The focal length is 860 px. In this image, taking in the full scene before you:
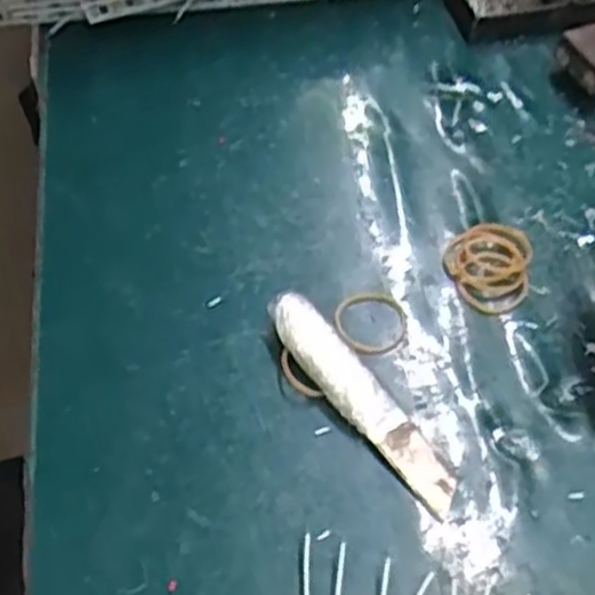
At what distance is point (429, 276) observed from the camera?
375 mm

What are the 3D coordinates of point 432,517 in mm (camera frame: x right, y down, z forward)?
(47, 78, 308)

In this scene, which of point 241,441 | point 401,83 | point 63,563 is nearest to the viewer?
point 63,563

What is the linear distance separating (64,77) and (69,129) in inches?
1.62

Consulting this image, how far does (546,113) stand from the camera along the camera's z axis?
0.44 m

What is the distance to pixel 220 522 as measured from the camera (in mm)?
304

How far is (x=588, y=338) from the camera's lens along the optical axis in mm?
361

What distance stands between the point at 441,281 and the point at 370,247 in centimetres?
3.4

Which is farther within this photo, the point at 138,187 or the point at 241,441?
the point at 138,187

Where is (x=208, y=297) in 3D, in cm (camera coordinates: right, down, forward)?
(-3.8, 0.0, 36.6)

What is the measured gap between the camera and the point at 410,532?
0.30 metres

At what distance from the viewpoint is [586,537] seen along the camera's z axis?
1.013 feet

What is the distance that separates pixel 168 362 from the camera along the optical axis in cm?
34.4

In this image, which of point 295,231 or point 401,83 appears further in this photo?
point 401,83

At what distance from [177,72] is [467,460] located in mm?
248

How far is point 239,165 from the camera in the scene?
0.41 metres

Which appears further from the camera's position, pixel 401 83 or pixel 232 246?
pixel 401 83

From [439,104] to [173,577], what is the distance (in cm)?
26.8

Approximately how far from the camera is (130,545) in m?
0.30

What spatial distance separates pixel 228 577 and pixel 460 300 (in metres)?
0.15

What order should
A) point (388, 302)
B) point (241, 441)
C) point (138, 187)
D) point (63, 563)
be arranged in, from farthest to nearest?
point (138, 187)
point (388, 302)
point (241, 441)
point (63, 563)

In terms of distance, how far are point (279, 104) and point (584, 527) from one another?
243 millimetres

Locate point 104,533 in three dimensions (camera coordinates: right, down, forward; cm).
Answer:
(-6.9, 8.4, 29.9)
